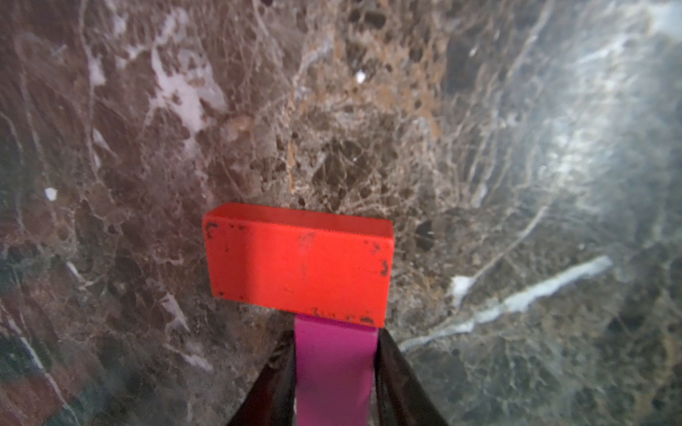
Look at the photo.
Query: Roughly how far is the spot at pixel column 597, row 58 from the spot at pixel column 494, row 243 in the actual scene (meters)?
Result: 0.050 m
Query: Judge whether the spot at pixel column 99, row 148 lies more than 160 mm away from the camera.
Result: no
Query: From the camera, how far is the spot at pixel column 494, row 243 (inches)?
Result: 3.0 in
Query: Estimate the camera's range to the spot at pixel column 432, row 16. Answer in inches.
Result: 2.5 in
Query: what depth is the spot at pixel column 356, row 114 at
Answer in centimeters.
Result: 7.3 cm
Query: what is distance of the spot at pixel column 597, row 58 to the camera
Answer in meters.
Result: 0.059 m
